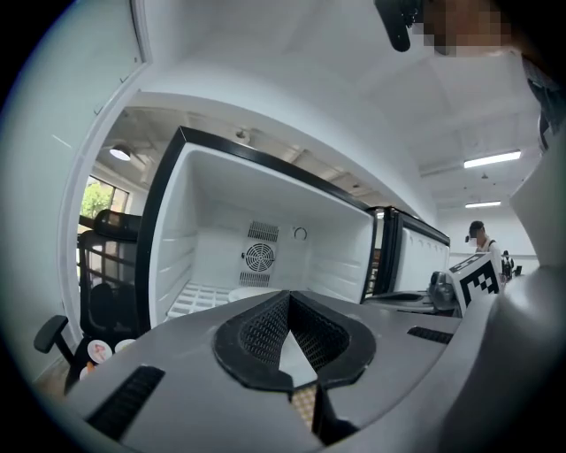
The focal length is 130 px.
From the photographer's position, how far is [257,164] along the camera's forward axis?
6.54 inches

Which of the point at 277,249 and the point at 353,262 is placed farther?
the point at 277,249

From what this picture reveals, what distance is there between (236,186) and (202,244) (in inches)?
7.54

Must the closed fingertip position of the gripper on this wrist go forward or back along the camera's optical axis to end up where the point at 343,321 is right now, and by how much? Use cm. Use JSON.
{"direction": "back", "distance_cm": 4.8}

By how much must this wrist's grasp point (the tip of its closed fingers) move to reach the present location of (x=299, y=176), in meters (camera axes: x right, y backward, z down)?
(0.010, -0.083, -0.129)

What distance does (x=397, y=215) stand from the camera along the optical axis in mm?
239

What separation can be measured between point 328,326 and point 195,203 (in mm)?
266

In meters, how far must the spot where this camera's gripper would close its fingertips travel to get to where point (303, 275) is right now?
0.344

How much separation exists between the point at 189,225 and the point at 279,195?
0.571 feet

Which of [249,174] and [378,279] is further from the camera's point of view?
[378,279]

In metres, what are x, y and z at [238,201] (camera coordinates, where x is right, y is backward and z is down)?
(-0.115, -0.300, -0.060)

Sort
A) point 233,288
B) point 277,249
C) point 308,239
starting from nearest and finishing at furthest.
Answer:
point 233,288, point 277,249, point 308,239

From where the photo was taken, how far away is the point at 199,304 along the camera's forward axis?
0.192m

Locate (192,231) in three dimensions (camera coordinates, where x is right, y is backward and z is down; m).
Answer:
(-0.191, -0.236, 0.009)

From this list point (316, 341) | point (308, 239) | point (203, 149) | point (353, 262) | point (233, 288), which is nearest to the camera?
point (316, 341)

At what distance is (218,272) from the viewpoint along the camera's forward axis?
1.047 feet

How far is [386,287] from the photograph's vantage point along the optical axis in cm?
22.4

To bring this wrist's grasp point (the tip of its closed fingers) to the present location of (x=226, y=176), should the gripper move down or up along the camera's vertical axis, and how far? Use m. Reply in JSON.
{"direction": "up", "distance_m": 0.130}

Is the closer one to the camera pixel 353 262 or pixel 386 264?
pixel 386 264

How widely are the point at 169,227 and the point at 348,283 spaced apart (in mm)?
356

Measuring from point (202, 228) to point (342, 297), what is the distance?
0.386 metres

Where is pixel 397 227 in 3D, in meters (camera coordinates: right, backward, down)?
(0.231, -0.236, 0.002)

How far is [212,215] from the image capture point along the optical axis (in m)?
0.315

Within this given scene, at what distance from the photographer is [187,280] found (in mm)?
245

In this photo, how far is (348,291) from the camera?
28.4cm

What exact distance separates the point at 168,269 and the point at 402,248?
0.425 meters

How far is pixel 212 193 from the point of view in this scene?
0.849ft
